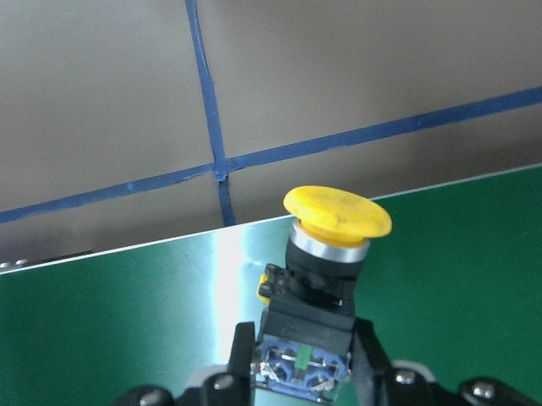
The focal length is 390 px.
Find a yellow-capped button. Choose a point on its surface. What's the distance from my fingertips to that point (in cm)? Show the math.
Where the fingertips would meet: at (302, 347), depth ≈ 16.0 cm
Yellow-capped button: at (337, 217), depth ≈ 14.3 cm
Forward = object depth − fingertip depth = 14.3 − 16.0 = -1.7 cm
Right of the fingertips ≈ 1.2 cm
Down from the fingertips ≈ -5.4 cm
Straight-line distance = √(forward² + right² + down²) = √((-1.7)² + 1.2² + (-5.4)²) = 5.8 cm
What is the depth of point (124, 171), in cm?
31.4
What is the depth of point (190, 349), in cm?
22.9
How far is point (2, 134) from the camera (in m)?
0.343
